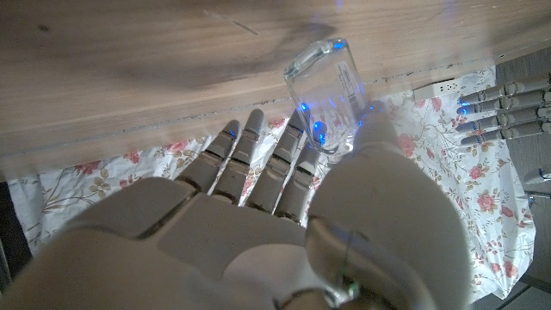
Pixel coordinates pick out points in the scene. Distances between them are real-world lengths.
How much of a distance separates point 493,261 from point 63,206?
1.439m

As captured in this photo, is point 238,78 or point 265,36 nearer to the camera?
point 265,36

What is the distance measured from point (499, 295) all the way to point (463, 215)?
1.227 feet

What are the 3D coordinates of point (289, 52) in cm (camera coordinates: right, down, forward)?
(0.9, -8.1, 15.5)

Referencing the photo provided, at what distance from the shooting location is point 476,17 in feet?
0.600

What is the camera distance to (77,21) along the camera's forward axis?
0.259 feet

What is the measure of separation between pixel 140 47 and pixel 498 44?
1.699ft

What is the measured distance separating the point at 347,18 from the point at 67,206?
68.2 centimetres

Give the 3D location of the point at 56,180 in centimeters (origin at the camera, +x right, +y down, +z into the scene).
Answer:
(-53.3, 4.1, 46.2)

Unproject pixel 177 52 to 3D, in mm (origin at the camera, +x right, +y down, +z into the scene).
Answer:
(-61, -61, 117)

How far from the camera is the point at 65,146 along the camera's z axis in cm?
26.5

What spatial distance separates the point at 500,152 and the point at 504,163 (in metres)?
0.041

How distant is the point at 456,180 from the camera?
2.447ft

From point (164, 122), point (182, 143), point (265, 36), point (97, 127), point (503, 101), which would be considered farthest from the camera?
point (182, 143)

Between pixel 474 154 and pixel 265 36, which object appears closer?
pixel 265 36

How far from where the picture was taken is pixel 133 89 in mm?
151

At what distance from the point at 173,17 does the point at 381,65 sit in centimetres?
26.7

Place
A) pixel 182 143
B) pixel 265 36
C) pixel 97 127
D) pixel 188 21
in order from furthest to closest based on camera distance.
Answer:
pixel 182 143
pixel 97 127
pixel 265 36
pixel 188 21

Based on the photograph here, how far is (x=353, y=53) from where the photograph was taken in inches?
7.64

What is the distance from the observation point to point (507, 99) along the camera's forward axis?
0.992ft

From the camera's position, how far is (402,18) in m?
0.147

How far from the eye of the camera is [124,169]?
1.619 feet

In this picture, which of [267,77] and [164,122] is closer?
[267,77]
